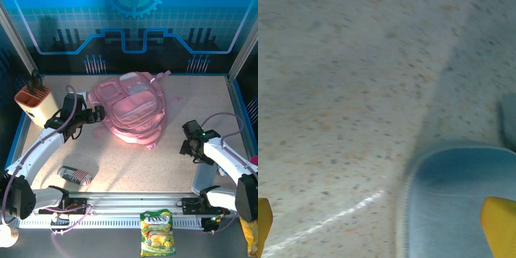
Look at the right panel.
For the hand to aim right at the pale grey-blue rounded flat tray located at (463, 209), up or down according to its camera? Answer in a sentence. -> In the wrist camera frame, the gripper points at the pale grey-blue rounded flat tray located at (463, 209) by going down.
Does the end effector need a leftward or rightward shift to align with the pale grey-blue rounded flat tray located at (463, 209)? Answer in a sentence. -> To bring the tool in line with the pale grey-blue rounded flat tray located at (463, 209), nudge it right.
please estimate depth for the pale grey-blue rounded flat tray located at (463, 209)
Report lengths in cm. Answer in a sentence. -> The pale grey-blue rounded flat tray located at (463, 209) has a depth from the camera of 13.7 cm.
